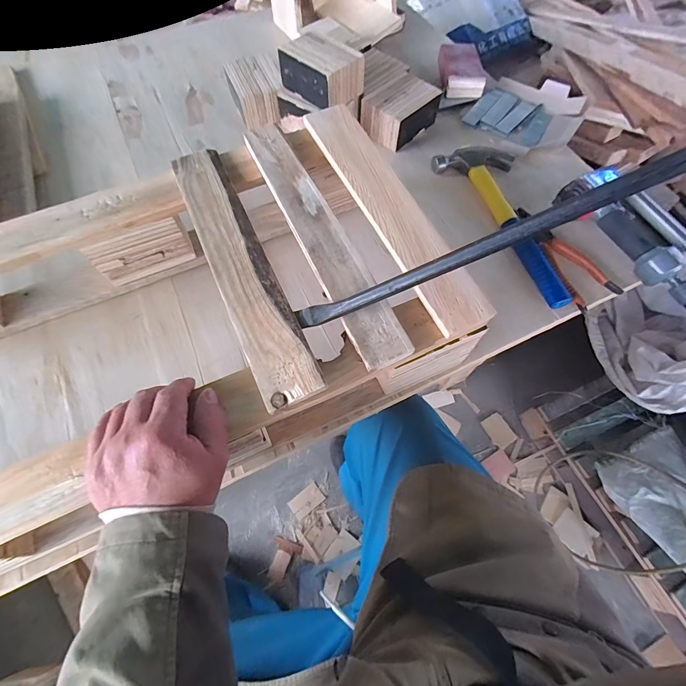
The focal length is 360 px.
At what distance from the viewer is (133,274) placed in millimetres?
518

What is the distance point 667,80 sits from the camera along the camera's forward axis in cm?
72.4

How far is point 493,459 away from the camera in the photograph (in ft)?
3.46

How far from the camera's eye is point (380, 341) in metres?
0.36

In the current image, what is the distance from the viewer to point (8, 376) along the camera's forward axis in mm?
495

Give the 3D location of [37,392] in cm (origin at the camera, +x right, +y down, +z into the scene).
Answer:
(-40.9, 6.6, 48.3)

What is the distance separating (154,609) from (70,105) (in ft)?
3.07

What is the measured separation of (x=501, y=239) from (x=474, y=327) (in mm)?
116

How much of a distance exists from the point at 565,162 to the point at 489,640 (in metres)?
0.73

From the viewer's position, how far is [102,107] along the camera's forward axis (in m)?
0.74

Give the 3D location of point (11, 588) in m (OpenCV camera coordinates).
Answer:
(-0.373, 0.276, 0.406)

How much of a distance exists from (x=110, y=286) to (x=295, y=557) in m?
0.80

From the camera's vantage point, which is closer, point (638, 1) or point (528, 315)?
point (528, 315)

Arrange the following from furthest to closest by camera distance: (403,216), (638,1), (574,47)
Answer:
(638,1) > (574,47) > (403,216)

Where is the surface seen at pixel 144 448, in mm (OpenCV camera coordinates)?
(-157, 83, 286)

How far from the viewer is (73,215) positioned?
445 mm

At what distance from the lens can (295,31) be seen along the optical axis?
80.4 cm

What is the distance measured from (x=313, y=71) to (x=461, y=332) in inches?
19.56

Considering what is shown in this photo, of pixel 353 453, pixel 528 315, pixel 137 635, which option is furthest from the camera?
pixel 353 453

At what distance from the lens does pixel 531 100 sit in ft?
2.39

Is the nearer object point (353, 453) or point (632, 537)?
point (353, 453)

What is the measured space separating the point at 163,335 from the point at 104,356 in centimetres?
8.1

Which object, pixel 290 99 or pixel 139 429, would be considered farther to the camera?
pixel 290 99
